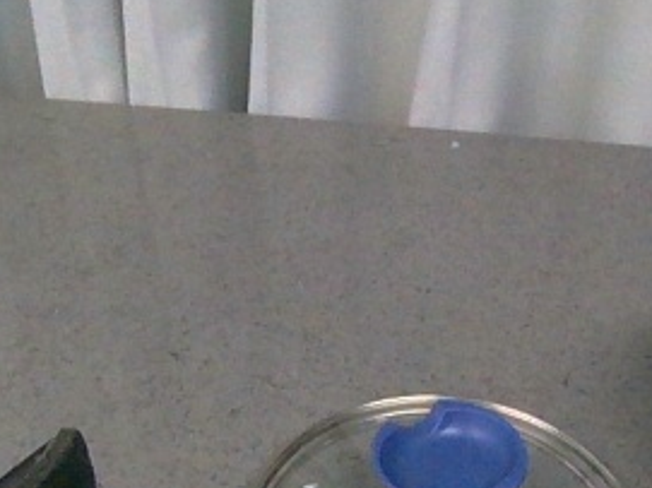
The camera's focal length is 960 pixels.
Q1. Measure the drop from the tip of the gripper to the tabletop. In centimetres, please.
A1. approx. 24.0cm

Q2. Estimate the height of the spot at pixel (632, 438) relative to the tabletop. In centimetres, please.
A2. approx. 0.0cm

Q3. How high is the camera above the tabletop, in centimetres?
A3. approx. 31.2cm

